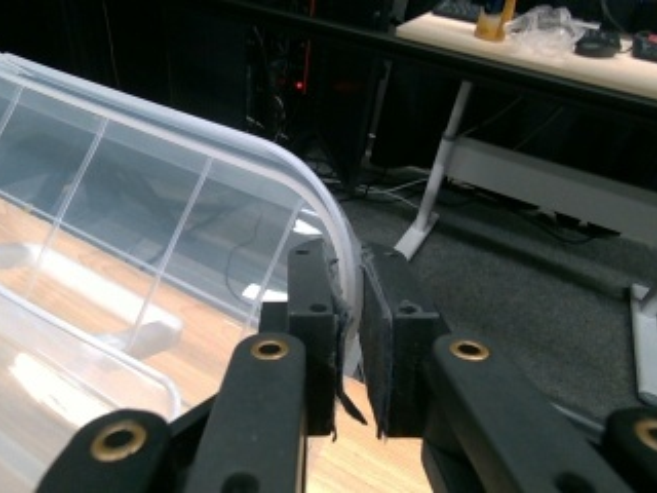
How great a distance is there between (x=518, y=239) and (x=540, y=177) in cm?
37.8

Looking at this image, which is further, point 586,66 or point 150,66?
point 150,66

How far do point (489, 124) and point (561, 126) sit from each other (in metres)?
0.230

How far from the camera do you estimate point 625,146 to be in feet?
5.003

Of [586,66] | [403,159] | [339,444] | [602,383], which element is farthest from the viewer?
[403,159]

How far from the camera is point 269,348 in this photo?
0.239 feet

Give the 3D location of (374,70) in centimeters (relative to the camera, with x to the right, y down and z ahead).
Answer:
(15.3, -58.8, 150.1)

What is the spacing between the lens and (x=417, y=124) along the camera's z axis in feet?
5.848

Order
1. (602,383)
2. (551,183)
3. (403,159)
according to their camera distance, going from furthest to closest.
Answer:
(403,159), (551,183), (602,383)

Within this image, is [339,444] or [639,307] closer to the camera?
[339,444]

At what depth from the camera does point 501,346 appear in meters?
1.276

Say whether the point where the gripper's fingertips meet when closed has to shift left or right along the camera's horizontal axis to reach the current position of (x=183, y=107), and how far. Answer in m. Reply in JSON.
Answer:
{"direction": "left", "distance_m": 0.474}

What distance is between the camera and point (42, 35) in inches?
44.94

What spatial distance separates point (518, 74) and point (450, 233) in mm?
931

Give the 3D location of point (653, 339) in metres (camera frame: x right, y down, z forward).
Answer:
(0.946, 0.272, 1.336)

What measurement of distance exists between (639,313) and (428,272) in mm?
652

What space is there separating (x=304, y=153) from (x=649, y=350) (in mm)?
1405

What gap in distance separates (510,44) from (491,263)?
2.673 ft

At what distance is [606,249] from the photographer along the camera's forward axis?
1.725 m

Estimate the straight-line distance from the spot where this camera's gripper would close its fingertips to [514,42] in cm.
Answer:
99.6

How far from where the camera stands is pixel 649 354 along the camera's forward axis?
50.82 inches

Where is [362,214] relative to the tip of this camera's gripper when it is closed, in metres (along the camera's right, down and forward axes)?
(0.122, -0.128, 1.574)

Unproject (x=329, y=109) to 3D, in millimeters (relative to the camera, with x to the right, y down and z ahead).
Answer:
(2, -544, 1780)

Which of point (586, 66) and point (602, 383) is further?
point (602, 383)

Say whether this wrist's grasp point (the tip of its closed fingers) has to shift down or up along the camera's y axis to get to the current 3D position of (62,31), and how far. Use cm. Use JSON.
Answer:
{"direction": "up", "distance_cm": 56.7}

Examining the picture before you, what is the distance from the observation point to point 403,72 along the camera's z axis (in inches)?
65.83

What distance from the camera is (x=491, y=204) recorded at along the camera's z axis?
185.4cm
